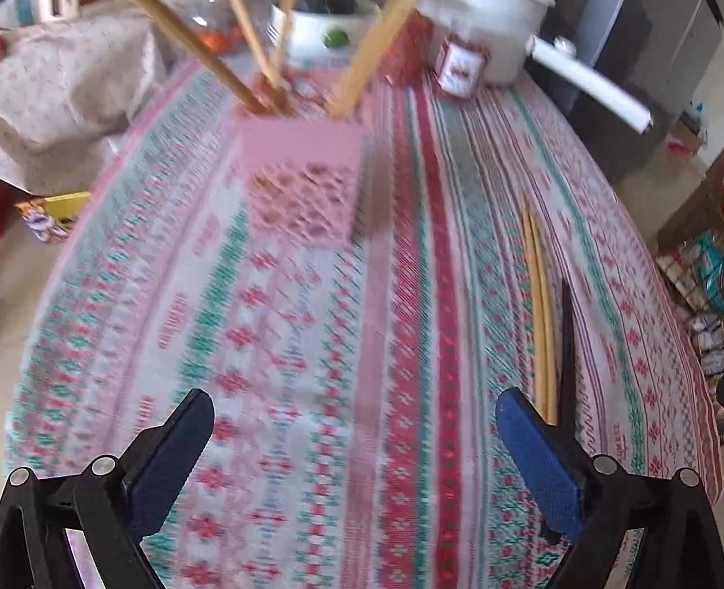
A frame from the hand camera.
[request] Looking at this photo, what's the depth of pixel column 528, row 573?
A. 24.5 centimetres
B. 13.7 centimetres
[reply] B. 13.7 centimetres
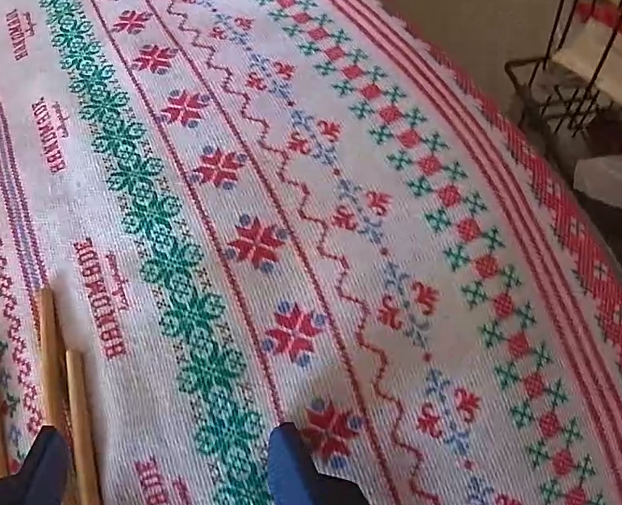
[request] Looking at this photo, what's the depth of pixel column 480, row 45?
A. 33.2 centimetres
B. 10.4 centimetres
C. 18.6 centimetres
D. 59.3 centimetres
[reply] D. 59.3 centimetres
